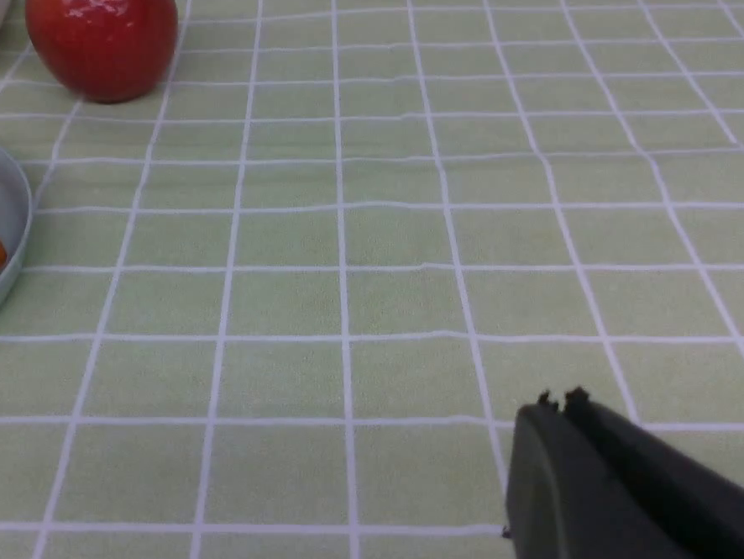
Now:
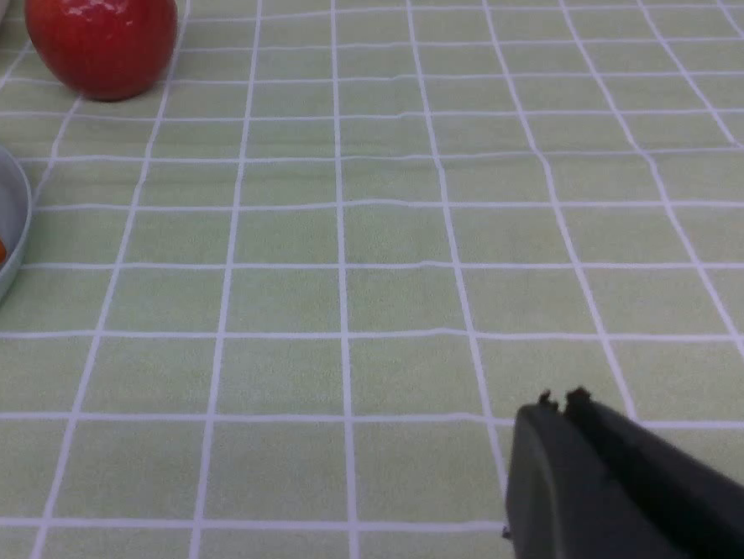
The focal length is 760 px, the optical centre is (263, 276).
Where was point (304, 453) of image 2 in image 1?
[305, 457]
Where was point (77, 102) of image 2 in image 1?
[78, 104]
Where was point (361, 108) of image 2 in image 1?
[362, 110]
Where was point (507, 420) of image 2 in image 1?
[508, 423]
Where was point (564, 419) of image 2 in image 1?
on the gripper
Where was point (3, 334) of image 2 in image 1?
[4, 337]
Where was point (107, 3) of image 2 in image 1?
[108, 5]
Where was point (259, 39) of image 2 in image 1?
[260, 41]
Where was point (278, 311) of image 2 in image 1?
[279, 314]
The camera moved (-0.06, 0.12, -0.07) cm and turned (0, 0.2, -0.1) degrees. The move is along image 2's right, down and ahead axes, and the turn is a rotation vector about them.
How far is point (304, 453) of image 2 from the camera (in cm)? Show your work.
Same point in image 1: (305, 457)
Lens distortion: small
Corrected for the turn = (305, 457) rotated by (0, -0.2, 0.1) degrees = (302, 457)
Disparity in y = 457 − 453 = 4 px, too small to triangulate
Depth ≈ 25.3 cm
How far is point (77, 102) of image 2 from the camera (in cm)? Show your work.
Same point in image 1: (78, 104)
Lens distortion: small
Corrected for the turn = (78, 104) rotated by (0, -0.2, 0.1) degrees = (75, 104)
Disparity in x = 75 − 77 = -2 px, too small to triangulate
Depth ≈ 42.3 cm
